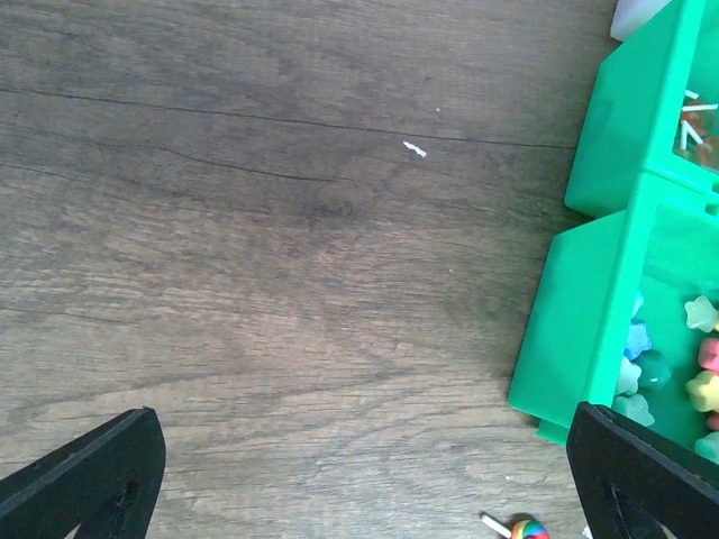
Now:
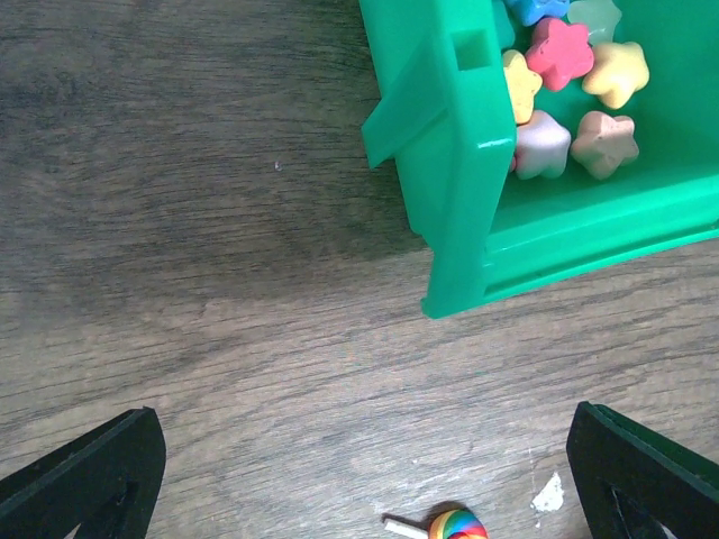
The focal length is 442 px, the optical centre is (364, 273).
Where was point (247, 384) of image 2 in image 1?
[412, 400]
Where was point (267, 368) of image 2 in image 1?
[425, 392]
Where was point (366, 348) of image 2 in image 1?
[486, 392]
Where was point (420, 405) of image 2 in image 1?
[515, 438]
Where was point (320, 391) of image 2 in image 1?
[454, 414]
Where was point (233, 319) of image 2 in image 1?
[411, 357]
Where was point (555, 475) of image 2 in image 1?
hidden
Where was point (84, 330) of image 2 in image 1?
[327, 346]
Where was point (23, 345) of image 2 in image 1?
[293, 348]
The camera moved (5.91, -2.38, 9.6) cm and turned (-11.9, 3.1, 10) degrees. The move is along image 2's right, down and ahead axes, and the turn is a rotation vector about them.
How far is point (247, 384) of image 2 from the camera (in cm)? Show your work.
In image 1: (412, 400)
Lens distortion: small
Corrected for the turn = (412, 400) rotated by (11.9, -3.1, -10) degrees = (399, 297)
Parallax in x = 399 - 247 = 152 px
Pixels from centre = 399 - 364 = 35 px
Depth = (focal length · move right - pixels from centre · move ahead) / parallax = (442 · 5.91 - 35 · 9.6) / 152 = (2612.22 - 336) / 152 = 2276.22 / 152 = 15.0 cm
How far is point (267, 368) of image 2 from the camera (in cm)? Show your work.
In image 1: (425, 392)
Lens distortion: small
Corrected for the turn = (425, 392) rotated by (11.9, -3.1, -10) degrees = (410, 288)
Parallax in x = 410 - 267 = 143 px
Pixels from centre = 410 - 364 = 46 px
Depth = (focal length · move right - pixels from centre · move ahead) / parallax = (442 · 5.91 - 46 · 9.6) / 143 = (2612.22 - 441.6) / 143 = 2170.62 / 143 = 15.2 cm
